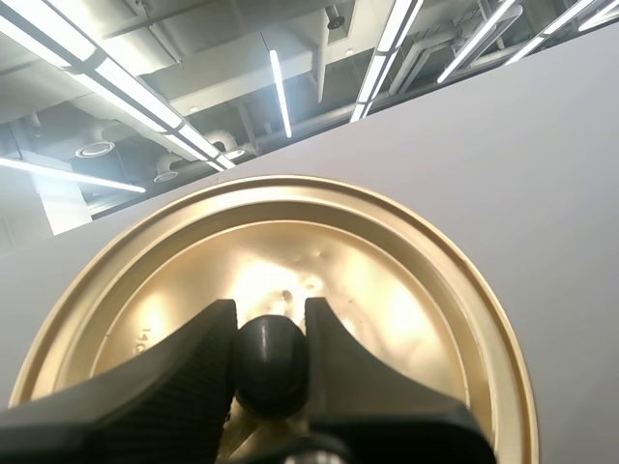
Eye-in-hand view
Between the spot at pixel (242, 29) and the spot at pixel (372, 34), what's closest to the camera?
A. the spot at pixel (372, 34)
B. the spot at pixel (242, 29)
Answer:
B.
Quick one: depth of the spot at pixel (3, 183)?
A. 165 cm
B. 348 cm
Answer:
B.
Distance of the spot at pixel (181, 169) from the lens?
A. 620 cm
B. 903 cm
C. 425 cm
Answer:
C.
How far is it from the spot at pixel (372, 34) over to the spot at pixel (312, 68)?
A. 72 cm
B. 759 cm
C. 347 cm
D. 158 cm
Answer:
A.
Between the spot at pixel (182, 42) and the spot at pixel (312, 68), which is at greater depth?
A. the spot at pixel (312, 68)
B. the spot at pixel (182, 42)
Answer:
A.
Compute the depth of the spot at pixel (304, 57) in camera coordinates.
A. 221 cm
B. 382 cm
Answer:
B.
